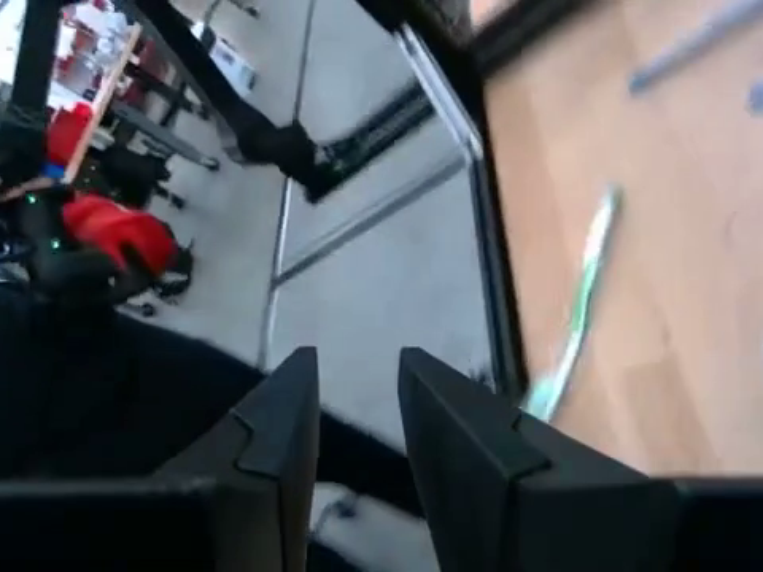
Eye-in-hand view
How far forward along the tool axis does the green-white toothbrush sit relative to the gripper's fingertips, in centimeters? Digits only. 21.1
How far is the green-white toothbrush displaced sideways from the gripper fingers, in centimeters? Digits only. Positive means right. 15.0
